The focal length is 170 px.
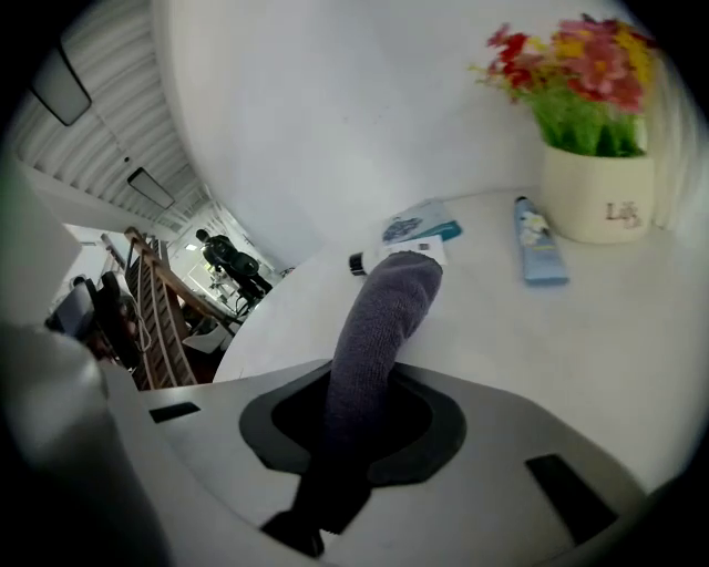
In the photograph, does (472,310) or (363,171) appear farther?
(363,171)

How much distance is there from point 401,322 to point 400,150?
30.1 cm

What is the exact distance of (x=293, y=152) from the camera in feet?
1.327

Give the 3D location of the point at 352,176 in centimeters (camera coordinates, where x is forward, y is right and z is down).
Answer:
(35.9, -0.8, -24.6)

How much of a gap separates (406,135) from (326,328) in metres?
0.324

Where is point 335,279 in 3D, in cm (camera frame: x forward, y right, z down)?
(29.2, -3.7, -0.1)

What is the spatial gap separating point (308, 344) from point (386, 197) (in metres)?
0.331

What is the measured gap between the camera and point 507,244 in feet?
0.445

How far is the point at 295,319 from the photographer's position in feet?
0.913

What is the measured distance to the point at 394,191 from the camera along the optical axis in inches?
12.66

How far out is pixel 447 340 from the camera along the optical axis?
0.120 m

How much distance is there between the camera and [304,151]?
377mm

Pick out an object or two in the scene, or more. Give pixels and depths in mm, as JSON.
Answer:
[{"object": "dark grey knitted cloth", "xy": [382, 317], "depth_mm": 84}]

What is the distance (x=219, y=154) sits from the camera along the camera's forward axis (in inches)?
28.74

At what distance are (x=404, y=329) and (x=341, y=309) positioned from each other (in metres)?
0.145

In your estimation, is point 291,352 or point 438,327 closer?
point 438,327

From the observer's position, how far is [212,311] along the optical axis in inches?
78.82
